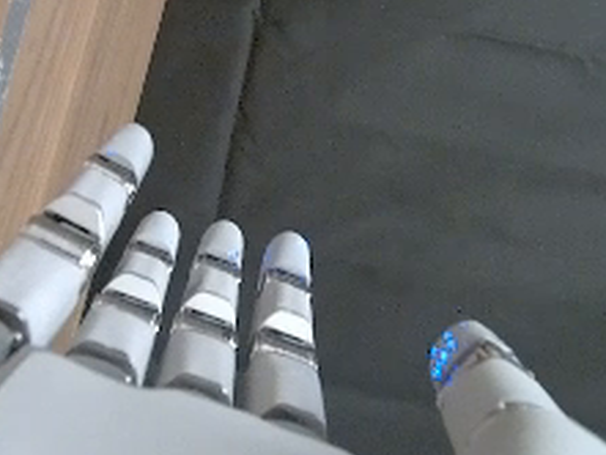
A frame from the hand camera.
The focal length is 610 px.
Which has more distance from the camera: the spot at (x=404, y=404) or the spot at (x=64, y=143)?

The spot at (x=404, y=404).

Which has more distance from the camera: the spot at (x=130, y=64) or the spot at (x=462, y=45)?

The spot at (x=462, y=45).

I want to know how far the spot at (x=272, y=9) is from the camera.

Approximately 50.5 cm.

